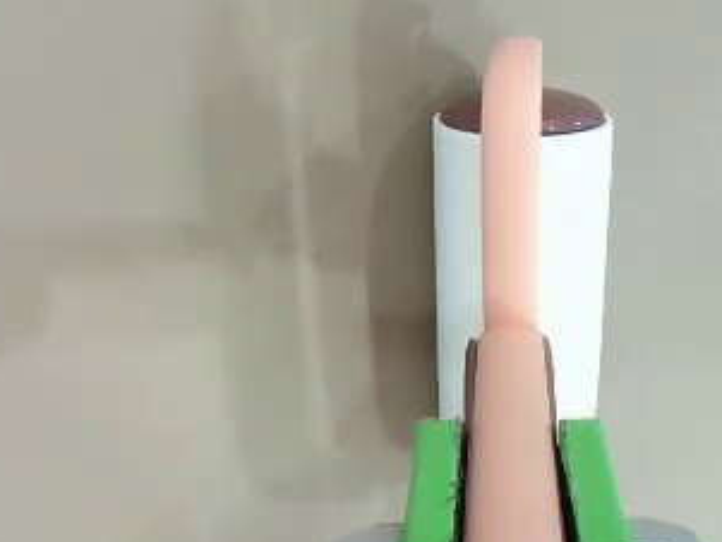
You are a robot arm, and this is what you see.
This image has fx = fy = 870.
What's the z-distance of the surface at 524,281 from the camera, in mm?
Approximately 162 mm.
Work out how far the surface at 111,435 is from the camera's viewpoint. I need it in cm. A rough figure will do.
Depth: 19 cm.
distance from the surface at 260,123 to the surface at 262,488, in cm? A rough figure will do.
About 9 cm, straight-line.
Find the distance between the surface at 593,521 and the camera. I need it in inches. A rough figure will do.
Estimated at 5 in.
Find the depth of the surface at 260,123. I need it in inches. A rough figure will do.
Somewhere near 8 in.
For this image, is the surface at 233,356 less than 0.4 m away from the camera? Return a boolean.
True
